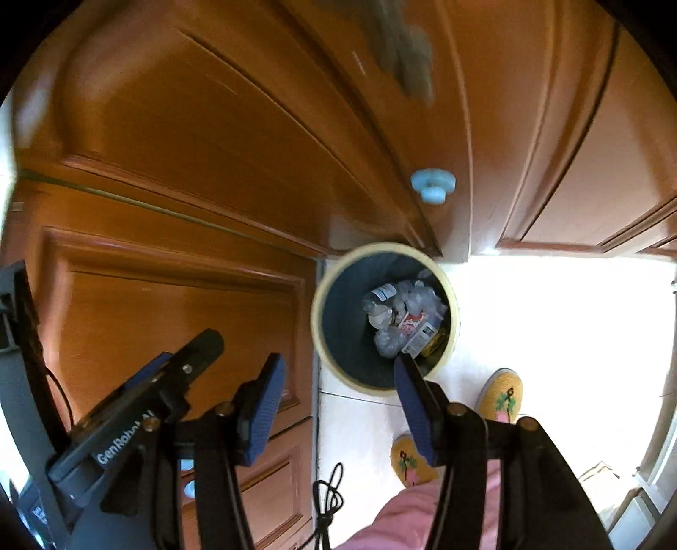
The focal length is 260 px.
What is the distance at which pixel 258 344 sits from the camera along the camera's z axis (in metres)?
0.48

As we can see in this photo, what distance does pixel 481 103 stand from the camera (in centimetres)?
9.2

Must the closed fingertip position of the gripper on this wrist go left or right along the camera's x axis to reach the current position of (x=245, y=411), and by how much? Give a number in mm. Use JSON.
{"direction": "left", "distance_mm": 33}

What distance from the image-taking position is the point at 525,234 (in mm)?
323

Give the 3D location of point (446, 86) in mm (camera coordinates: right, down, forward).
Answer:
(50, -96, 85)

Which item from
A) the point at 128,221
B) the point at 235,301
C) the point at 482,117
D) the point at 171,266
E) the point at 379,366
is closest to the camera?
the point at 482,117

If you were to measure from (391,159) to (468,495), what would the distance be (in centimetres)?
19.0

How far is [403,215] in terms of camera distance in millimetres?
292

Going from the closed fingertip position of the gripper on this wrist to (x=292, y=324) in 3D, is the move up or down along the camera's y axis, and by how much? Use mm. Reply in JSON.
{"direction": "down", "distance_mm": 41}

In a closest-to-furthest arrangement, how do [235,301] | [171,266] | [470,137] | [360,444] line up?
[470,137]
[171,266]
[235,301]
[360,444]

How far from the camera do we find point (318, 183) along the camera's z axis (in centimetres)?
22.3

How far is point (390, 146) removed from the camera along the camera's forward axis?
148mm

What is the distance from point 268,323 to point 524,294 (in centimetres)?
55.8

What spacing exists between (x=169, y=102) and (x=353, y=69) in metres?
0.10

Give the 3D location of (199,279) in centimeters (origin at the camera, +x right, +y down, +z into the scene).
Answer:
(-21.7, -1.7, 36.0)

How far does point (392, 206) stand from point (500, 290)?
0.39 meters

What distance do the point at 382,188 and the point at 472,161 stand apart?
0.291ft

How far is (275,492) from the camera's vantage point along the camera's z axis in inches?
18.90

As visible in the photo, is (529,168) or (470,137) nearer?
(470,137)

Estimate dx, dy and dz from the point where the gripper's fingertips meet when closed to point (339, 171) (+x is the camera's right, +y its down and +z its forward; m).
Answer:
(-0.001, -0.133, 0.066)

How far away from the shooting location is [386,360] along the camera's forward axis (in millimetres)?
531

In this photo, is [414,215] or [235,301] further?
[235,301]

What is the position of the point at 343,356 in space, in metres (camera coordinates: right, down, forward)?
(0.007, 0.121, 0.468)

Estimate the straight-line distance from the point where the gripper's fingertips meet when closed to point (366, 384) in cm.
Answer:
29.7

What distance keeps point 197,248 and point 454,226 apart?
1.177 ft

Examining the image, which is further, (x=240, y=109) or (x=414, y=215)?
(x=414, y=215)

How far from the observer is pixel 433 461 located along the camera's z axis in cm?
6.3
